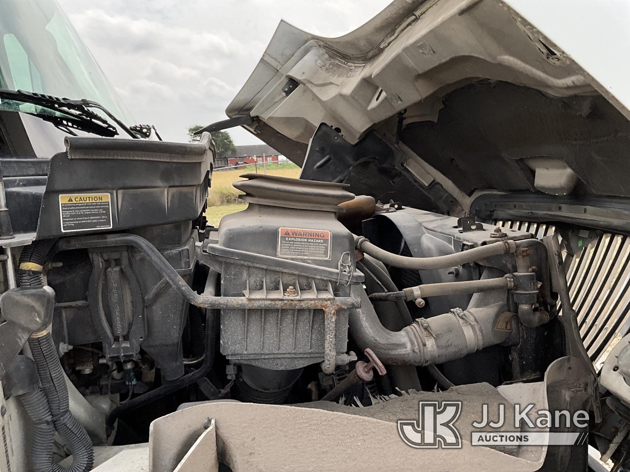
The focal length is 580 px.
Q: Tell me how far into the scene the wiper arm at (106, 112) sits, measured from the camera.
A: 6.7 feet
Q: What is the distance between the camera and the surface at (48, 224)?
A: 4.4 feet
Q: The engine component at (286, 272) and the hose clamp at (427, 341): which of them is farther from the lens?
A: the hose clamp
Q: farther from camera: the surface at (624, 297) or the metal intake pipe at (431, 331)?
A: the surface at (624, 297)
